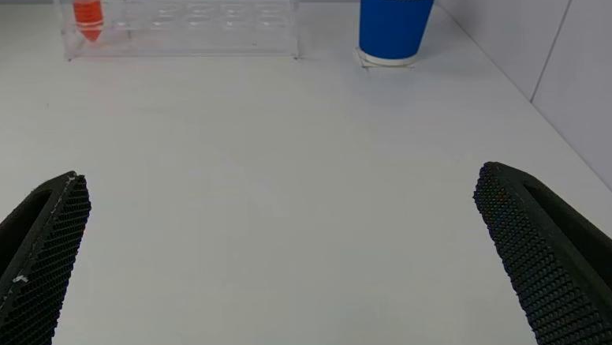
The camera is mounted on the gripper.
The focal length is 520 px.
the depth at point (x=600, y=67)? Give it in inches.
15.4 in
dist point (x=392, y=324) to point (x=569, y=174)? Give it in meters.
0.204 m
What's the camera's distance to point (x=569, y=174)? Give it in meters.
0.392 m
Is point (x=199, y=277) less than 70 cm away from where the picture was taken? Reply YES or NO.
YES
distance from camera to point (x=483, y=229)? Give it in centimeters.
33.4 cm
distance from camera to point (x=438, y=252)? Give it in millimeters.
315 mm
